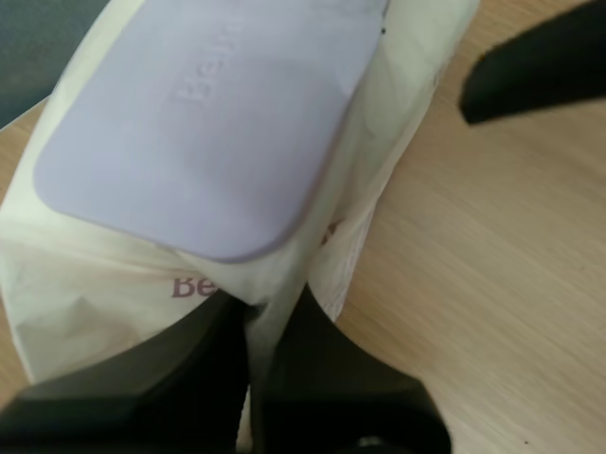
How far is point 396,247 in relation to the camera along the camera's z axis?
0.149m

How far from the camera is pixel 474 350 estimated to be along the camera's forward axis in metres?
0.135

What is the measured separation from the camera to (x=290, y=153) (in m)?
0.113

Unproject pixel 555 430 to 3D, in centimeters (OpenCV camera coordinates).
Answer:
(8.4, 7.1, 12.5)

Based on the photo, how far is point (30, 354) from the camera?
0.138m

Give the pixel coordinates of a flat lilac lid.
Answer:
[209,124]

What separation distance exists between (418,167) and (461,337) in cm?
7.3

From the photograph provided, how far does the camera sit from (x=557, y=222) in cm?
15.6

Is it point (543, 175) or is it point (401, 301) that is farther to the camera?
point (543, 175)

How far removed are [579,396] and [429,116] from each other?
0.128 meters

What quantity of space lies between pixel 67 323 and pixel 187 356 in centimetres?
9.0

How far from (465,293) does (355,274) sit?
0.142 feet

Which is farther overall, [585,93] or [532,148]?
[532,148]

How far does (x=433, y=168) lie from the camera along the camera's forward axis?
0.540ft

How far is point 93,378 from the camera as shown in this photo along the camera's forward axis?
2.48 inches

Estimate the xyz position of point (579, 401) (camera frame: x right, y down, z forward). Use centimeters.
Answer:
(9.6, 6.2, 12.9)

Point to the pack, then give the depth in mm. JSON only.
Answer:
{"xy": [96, 294], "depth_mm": 137}

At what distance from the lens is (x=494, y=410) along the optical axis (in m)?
0.127

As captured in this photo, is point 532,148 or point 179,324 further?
point 532,148
